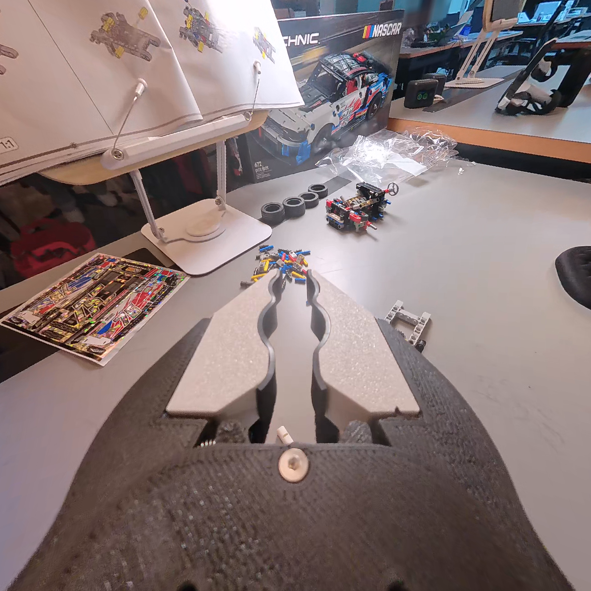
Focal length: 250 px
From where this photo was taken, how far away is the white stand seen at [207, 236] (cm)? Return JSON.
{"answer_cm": 43.4}
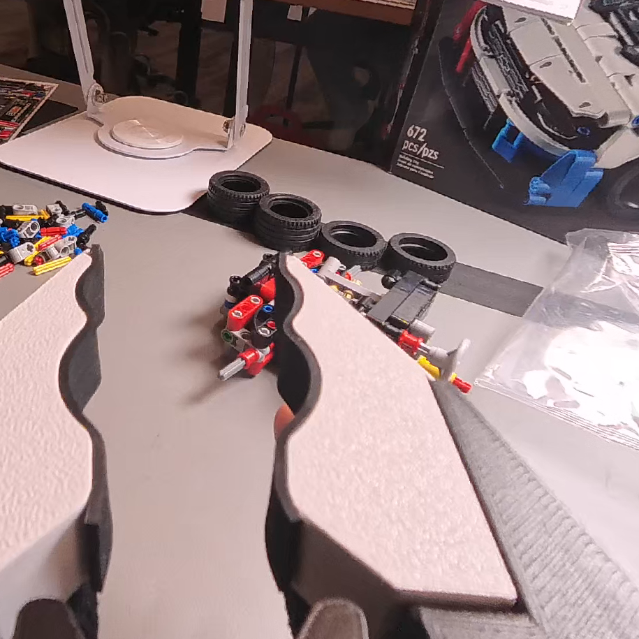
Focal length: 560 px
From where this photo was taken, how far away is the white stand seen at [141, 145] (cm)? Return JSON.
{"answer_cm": 43.7}
